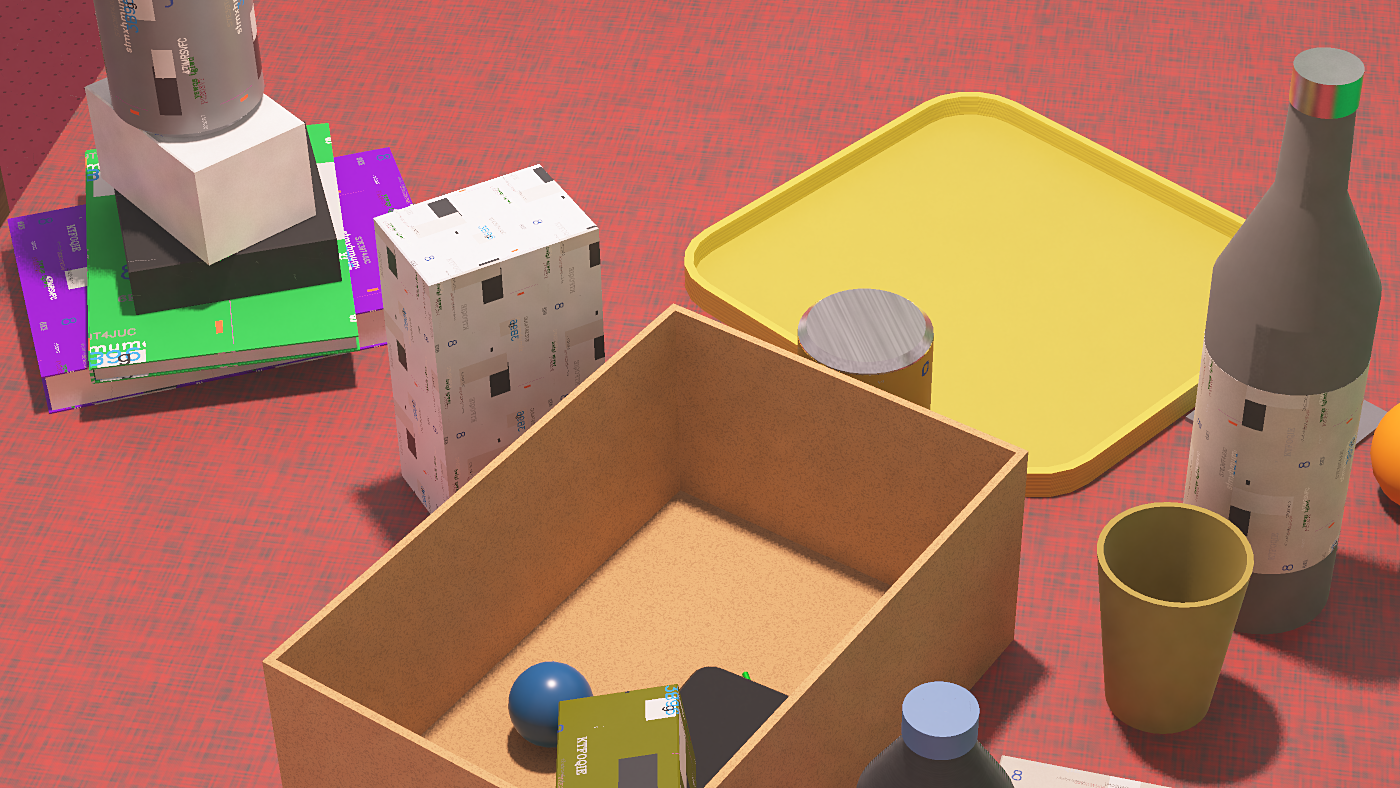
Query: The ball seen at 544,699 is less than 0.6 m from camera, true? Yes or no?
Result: no
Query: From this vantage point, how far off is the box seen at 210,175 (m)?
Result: roughly 1.45 m
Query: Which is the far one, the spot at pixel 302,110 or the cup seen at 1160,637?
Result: the spot at pixel 302,110
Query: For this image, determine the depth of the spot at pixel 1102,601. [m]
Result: roughly 1.27 m
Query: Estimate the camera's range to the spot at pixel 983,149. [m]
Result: roughly 1.67 m
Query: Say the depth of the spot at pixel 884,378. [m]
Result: roughly 1.32 m
